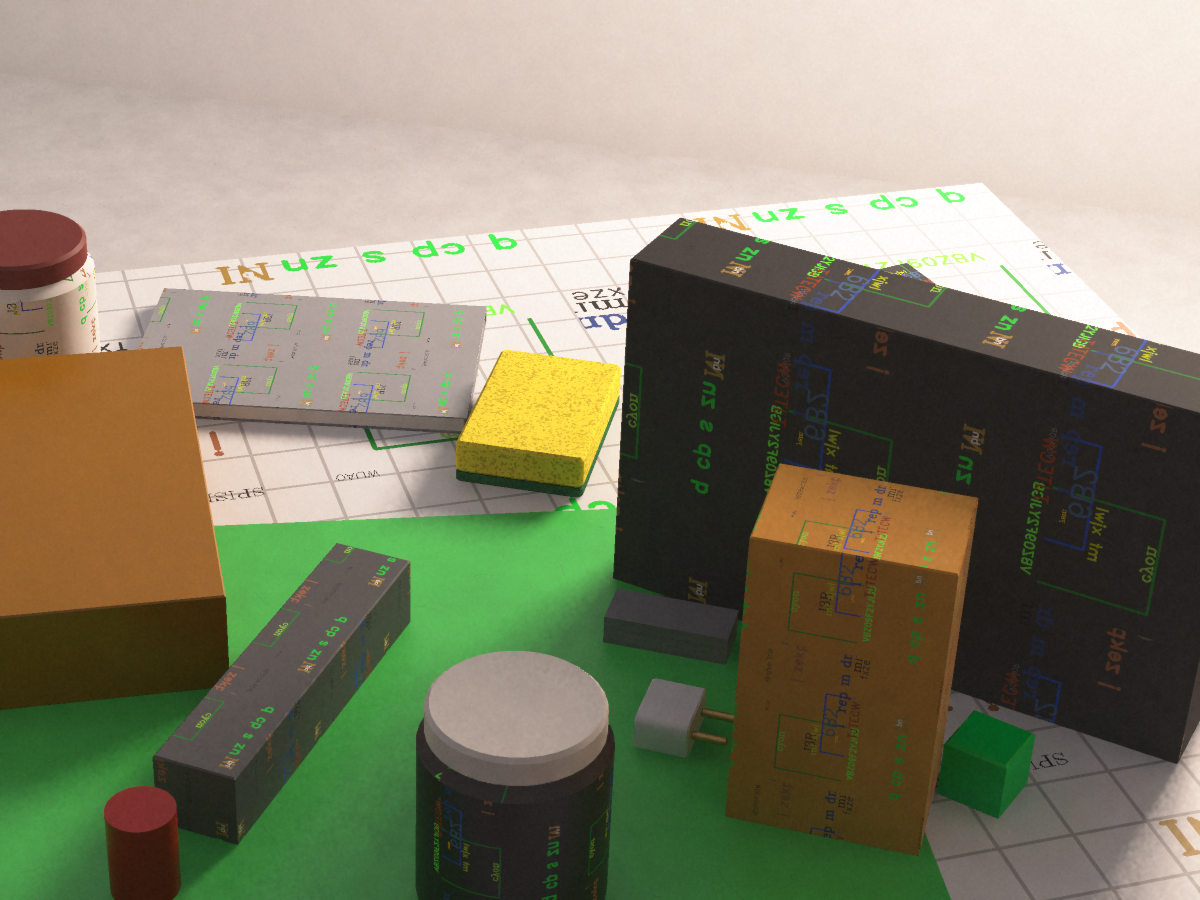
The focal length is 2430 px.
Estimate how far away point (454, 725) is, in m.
1.010
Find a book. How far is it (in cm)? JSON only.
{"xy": [323, 358], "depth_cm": 146.3}
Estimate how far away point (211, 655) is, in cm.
118.6
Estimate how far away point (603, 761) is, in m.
1.022
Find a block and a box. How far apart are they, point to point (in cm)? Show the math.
Block: pixel (986, 764), depth ≈ 112.6 cm
Box: pixel (847, 656), depth ≈ 106.6 cm
Offset across the image ≈ 9.0 cm
Depth offset = 112.6 - 106.6 = 6.0 cm
Distance = √(offset across the image² + depth offset²) = √(9.0² + 6.0²) = 10.8 cm
